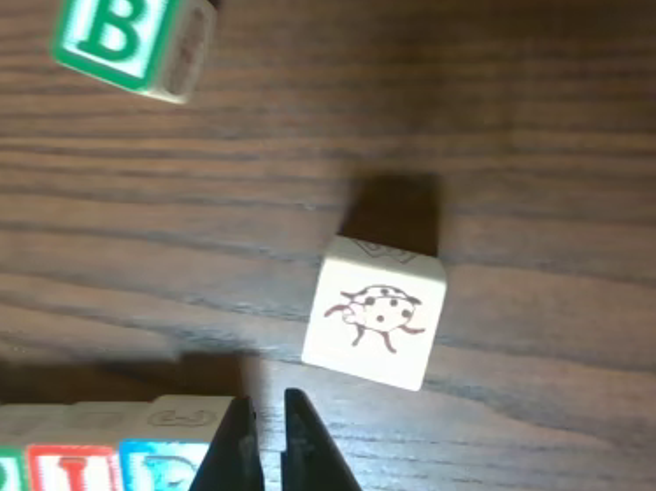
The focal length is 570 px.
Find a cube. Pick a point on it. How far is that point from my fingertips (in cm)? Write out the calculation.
Where the fingertips would meet: pixel (252, 444), depth ≈ 9.5 cm
Cube: pixel (137, 21), depth ≈ 14.3 cm
Ahead = object depth − fingertip depth = 14.3 − 9.5 = 4.8 cm
Right of the fingertips ≈ -2.9 cm
Down from the fingertips ≈ -8.9 cm
Distance = √(ahead² + right² + down²) = √(4.8² + (-2.9)² + (-8.9)²) = 10.5 cm
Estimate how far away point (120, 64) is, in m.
0.145
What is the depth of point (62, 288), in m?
0.192
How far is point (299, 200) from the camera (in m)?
0.171
